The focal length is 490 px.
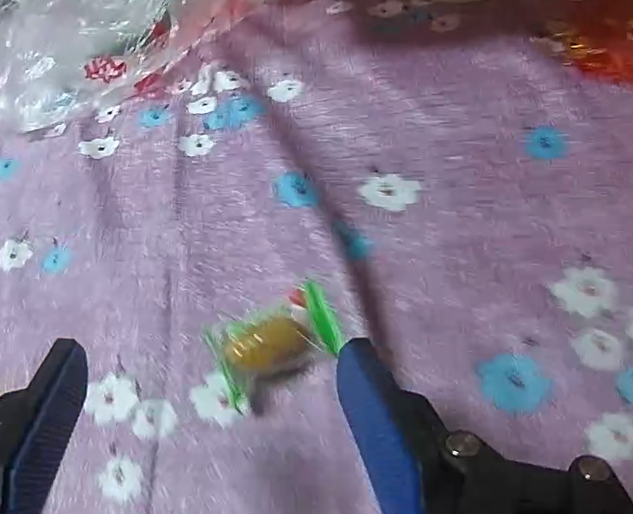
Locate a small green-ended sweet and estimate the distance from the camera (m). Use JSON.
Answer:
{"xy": [273, 345], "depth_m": 0.173}

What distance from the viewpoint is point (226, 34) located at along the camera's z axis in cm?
31.1

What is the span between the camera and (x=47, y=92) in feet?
0.955

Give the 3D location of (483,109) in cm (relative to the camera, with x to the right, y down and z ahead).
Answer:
(9.2, -7.5, 24.0)

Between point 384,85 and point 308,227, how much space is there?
11.6 cm

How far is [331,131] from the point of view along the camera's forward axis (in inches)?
9.84

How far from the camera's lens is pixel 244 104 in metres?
0.253

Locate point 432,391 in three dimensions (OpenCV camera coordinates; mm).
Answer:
(43, 47, 165)

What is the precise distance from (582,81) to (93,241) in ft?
0.944

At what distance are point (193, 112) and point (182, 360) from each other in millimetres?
158

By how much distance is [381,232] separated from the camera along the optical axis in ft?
0.688

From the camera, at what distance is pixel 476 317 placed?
0.179m

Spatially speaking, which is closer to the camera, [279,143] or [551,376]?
[551,376]

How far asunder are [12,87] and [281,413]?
303mm

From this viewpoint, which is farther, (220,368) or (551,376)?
(220,368)

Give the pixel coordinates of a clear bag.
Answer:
(108, 19)

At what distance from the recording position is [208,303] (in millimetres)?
202

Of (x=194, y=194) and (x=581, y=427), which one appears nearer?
(x=581, y=427)

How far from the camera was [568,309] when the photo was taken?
0.564 feet
